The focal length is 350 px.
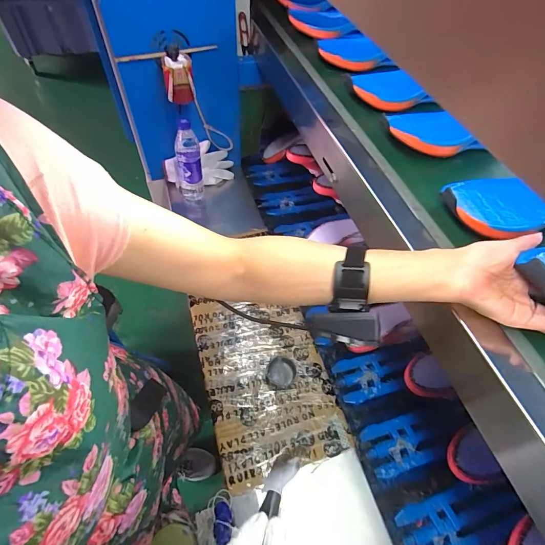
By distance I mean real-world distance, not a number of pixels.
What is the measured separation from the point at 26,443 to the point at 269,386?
534 millimetres

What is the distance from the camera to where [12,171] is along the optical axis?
0.207 metres

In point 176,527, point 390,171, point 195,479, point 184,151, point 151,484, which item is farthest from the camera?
point 195,479

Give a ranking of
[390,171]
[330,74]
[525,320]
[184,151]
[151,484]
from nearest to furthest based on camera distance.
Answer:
[525,320], [151,484], [390,171], [330,74], [184,151]

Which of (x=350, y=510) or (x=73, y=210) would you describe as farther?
(x=350, y=510)

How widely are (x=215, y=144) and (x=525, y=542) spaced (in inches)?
41.37

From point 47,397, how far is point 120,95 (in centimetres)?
87.7

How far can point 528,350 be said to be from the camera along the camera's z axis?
361 millimetres

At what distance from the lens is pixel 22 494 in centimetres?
21.0

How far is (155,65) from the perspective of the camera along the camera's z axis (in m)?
0.819

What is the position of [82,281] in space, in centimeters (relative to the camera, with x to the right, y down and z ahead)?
(-13.8, 0.7, 25.6)

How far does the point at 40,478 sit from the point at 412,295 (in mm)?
338

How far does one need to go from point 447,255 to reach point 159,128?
825mm

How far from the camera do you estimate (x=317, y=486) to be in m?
0.610

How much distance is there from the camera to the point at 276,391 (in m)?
0.690

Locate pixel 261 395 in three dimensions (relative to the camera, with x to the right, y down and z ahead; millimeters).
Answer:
(-21, 239, 685)

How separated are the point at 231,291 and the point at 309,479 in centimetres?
42.0

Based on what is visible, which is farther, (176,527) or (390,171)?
(176,527)

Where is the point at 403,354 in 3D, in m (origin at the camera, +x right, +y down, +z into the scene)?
(0.294, 0.183, 0.790)

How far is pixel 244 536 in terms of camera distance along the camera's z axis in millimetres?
316

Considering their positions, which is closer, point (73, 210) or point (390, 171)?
point (73, 210)

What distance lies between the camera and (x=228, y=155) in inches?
41.14

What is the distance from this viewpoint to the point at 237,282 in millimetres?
385
